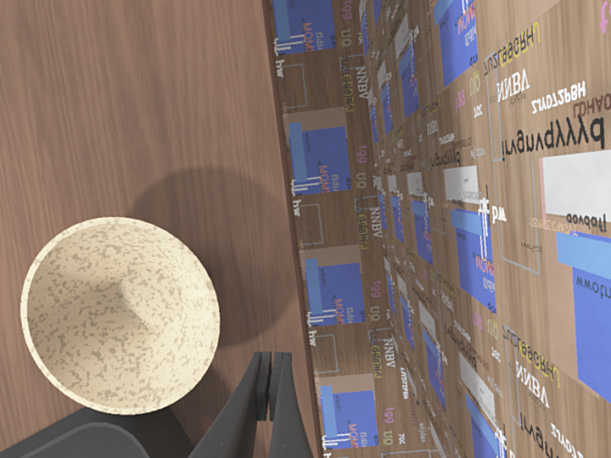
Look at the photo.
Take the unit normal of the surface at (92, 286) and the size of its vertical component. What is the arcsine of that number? 44°
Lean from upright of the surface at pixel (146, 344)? 45°
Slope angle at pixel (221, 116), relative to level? 0°
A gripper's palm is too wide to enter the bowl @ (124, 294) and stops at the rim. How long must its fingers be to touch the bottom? 4.2 cm
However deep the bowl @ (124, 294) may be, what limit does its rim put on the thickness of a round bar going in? 11.2 cm
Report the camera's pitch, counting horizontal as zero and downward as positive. 83°
